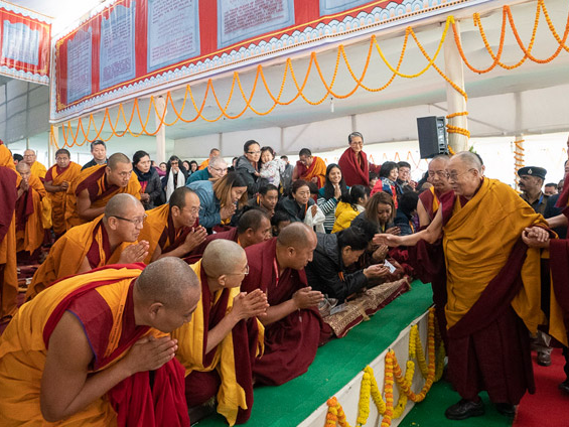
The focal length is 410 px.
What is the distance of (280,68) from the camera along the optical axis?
767 cm

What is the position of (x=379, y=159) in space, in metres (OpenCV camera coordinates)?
(3.19, -1.81, 13.62)

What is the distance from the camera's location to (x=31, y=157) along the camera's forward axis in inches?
246

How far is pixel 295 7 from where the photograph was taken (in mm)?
5910

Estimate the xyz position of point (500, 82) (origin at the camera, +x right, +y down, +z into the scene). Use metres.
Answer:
(4.89, -2.98, 8.95)

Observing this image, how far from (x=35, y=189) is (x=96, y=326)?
189 inches

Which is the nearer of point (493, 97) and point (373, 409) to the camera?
point (373, 409)

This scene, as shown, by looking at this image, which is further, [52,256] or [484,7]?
[484,7]

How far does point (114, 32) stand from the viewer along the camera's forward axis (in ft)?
30.0

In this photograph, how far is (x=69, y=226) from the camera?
4.80m

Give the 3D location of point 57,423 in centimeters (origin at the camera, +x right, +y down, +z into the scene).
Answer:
(-82, 76, 157)

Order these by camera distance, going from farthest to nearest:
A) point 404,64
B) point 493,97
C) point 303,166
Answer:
point 493,97 → point 404,64 → point 303,166

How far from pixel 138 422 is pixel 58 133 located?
40.5 ft

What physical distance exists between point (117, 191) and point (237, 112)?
331 inches

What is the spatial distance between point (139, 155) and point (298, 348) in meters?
4.02

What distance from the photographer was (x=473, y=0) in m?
4.30

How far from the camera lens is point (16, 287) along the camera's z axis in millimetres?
3362

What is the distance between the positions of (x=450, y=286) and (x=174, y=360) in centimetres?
184

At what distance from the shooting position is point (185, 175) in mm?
8101

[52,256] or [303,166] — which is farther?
[303,166]

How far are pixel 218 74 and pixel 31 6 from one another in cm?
620

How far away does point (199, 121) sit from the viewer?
527 inches

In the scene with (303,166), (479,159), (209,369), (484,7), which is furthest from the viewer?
(303,166)
